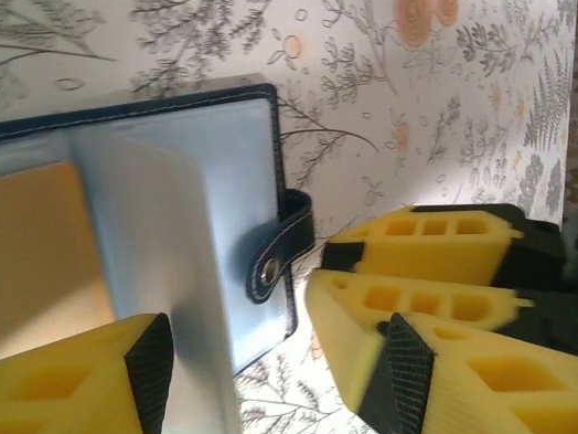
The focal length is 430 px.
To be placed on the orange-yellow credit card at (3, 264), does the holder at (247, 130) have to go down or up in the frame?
down
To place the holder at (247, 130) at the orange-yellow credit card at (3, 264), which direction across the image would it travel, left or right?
left
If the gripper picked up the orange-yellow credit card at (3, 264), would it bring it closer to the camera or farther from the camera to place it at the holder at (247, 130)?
farther
